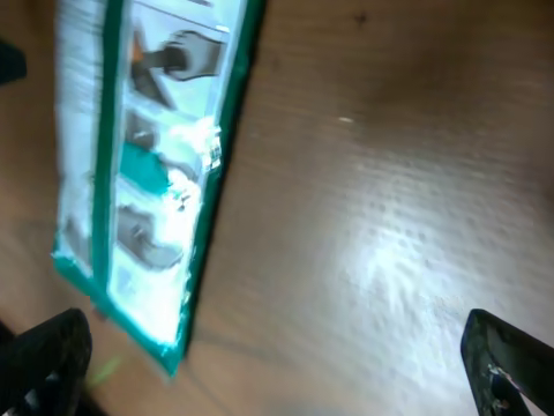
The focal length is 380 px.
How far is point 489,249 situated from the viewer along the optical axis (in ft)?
0.425

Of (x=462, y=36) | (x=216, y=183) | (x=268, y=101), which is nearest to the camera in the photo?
(x=462, y=36)

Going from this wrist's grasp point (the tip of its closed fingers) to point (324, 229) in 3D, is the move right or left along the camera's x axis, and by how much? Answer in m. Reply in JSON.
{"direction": "right", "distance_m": 0.022}

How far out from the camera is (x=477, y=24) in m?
0.114

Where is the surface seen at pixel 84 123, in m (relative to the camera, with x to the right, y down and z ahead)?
(-0.112, -0.049, 0.215)

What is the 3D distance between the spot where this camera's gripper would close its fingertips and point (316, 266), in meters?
0.079

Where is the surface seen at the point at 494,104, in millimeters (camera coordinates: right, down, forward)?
(68, -32, 117)

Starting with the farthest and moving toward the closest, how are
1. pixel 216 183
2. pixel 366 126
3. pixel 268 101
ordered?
pixel 216 183
pixel 268 101
pixel 366 126

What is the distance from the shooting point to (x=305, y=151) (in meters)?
0.159

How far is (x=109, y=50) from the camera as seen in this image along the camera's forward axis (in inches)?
7.27

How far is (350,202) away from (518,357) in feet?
0.286

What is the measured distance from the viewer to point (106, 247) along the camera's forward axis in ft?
0.781

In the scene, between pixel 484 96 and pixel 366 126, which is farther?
pixel 366 126

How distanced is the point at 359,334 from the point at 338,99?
0.335 feet

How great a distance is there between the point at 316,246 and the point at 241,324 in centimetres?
7.4

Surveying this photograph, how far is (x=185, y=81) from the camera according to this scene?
0.165 meters

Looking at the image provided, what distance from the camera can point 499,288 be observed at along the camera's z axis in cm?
13.1

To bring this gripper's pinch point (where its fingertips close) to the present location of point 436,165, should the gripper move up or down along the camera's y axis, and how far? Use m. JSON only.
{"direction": "up", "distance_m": 0.049}

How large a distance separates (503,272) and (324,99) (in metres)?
0.089

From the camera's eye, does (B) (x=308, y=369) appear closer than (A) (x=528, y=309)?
No

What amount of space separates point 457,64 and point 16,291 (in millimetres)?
466

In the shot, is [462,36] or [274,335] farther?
[274,335]

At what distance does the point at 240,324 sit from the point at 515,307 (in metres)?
0.135

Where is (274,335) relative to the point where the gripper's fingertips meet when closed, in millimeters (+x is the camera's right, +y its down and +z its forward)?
(0, 33, 104)

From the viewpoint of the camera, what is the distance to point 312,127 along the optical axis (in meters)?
0.154

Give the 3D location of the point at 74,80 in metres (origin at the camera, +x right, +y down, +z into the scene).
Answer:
(-0.116, -0.073, 0.210)

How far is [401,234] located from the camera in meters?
0.146
